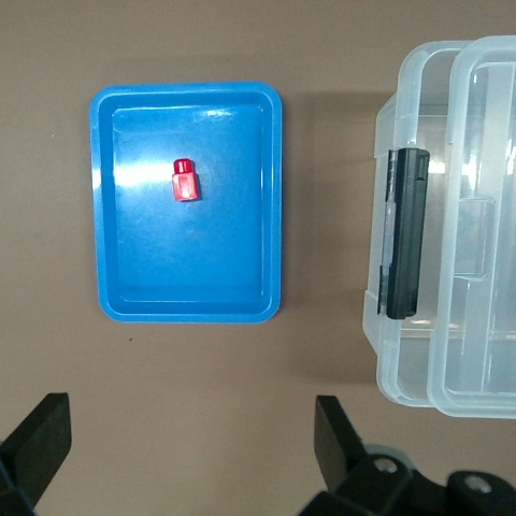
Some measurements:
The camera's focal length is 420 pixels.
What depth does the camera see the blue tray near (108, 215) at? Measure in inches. 23.7 in.
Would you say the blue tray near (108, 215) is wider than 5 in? yes
